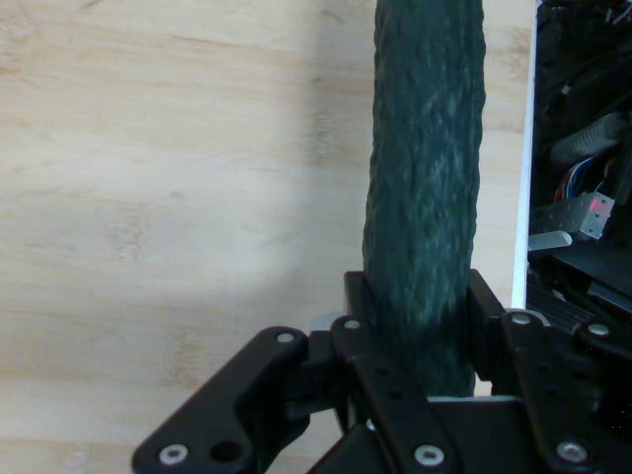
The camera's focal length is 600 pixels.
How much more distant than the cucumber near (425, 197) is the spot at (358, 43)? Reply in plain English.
Taking the cucumber near (425, 197) as the reference, the spot at (358, 43) is farther away by 95 millimetres.

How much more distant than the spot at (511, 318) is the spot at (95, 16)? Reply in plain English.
Taking the spot at (511, 318) as the reference, the spot at (95, 16) is farther away by 105 millimetres.

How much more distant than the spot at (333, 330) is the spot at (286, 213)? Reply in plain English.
Taking the spot at (333, 330) as the reference, the spot at (286, 213) is farther away by 103 millimetres.

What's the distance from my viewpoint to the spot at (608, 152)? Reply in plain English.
In this image, the depth of the spot at (608, 152) is roughly 619 millimetres.

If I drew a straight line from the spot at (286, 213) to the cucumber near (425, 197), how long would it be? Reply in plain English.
In the real scene, the spot at (286, 213) and the cucumber near (425, 197) are separated by 94 millimetres, point to point.

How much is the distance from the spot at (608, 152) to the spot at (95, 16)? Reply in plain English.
The spot at (608, 152) and the spot at (95, 16) are 536 millimetres apart.

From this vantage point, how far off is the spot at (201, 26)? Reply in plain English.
The distance from the camera to the spot at (201, 26) comes out to 258 millimetres.

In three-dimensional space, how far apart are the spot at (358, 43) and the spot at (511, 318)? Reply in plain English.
The 3D distance between the spot at (358, 43) and the spot at (511, 318) comes to 159 millimetres.

